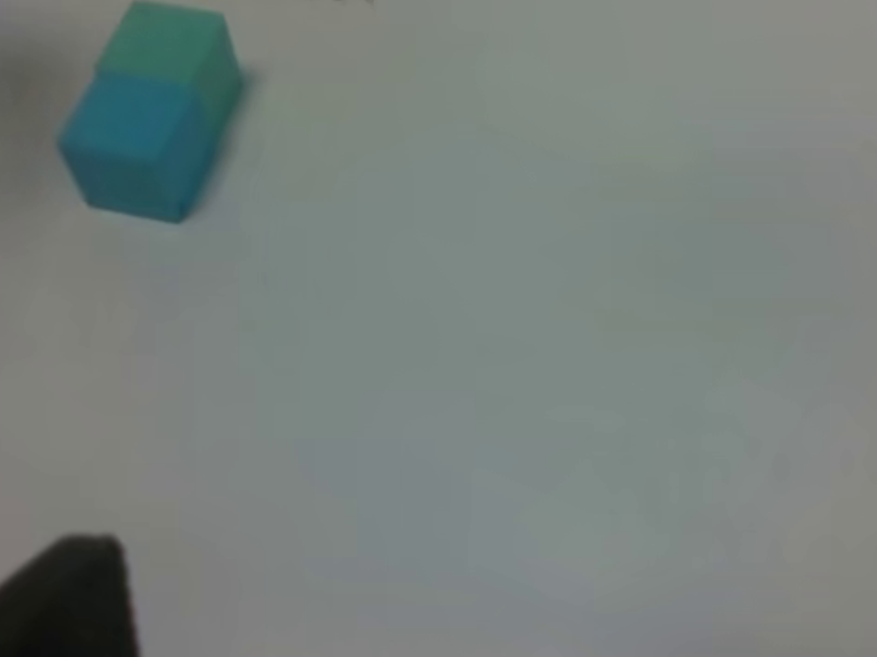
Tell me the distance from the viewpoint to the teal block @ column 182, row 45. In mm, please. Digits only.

432

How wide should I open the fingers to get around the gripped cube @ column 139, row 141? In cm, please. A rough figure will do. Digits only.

5

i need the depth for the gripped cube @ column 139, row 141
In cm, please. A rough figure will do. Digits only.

41

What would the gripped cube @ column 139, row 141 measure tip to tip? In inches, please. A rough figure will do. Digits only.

3

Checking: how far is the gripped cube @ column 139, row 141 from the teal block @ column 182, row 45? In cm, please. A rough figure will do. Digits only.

5

